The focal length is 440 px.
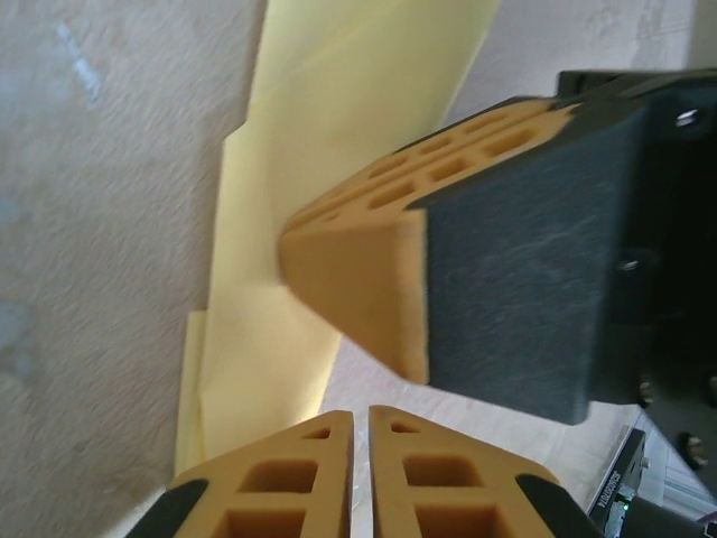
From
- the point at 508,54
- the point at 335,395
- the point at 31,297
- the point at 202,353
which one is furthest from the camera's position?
the point at 508,54

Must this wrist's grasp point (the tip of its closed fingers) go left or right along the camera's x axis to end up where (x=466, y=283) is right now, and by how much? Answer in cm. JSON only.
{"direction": "right", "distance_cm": 1.8}

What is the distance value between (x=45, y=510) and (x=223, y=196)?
64mm

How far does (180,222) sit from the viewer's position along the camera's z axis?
0.277ft

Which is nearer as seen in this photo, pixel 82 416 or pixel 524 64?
pixel 82 416

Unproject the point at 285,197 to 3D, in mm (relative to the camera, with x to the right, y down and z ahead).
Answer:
(-16, -16, 101)

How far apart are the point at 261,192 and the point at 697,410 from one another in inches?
3.69

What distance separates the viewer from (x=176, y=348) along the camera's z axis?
0.087 m

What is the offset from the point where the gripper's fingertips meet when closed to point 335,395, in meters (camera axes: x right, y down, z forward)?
(-0.006, 0.002, 0.028)

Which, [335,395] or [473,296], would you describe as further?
[335,395]

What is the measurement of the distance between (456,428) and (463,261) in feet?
0.403

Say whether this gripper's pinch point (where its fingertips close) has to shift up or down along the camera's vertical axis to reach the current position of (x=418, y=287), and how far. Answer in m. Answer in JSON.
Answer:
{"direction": "up", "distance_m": 0.031}

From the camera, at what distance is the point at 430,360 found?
8.2 centimetres

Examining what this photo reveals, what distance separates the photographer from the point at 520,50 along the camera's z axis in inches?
6.62

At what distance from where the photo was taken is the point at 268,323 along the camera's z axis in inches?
4.03

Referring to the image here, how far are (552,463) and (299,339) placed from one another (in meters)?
0.235

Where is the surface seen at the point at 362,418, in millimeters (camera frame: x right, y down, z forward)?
(3, 46, 132)

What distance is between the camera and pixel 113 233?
7.6 centimetres

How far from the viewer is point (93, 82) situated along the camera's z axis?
71 mm

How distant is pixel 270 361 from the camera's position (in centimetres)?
10.4

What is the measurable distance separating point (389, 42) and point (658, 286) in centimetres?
8.8

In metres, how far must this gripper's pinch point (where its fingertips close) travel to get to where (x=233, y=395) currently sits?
0.029

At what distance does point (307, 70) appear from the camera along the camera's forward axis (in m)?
0.100

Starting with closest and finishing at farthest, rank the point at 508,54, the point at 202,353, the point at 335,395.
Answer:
the point at 202,353 < the point at 335,395 < the point at 508,54

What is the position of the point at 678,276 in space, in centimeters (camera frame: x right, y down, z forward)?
(5.9, 0.2, 7.9)

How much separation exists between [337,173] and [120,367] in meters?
0.065

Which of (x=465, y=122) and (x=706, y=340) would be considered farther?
(x=465, y=122)
